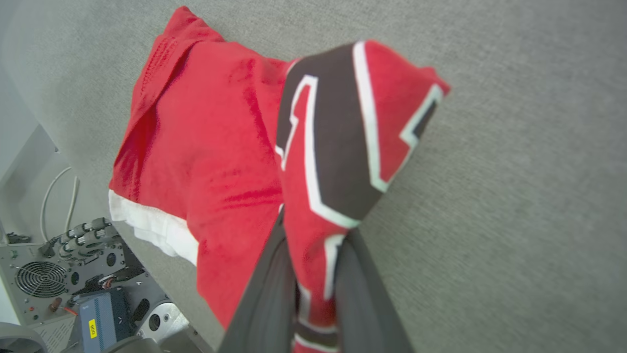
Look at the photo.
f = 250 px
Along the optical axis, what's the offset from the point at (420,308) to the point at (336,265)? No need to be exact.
About -67mm.
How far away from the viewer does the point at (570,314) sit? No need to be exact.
It's 116mm away.
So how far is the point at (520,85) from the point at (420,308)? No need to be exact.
My estimate is 138mm.
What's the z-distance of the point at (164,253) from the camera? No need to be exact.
Roughly 196mm from the viewpoint.
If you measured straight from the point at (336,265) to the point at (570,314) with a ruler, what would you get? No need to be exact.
It's about 139mm.
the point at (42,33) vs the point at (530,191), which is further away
I think the point at (42,33).
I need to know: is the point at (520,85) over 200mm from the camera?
No.
